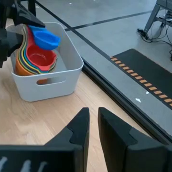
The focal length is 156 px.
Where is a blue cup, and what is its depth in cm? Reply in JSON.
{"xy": [44, 39], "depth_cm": 31.0}
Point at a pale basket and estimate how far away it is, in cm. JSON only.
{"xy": [67, 64], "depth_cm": 39.5}
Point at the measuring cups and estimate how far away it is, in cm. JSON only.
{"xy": [36, 60], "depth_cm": 31.7}
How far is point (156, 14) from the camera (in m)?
2.252
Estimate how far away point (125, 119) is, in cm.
32.9
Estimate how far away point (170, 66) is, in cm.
191.2
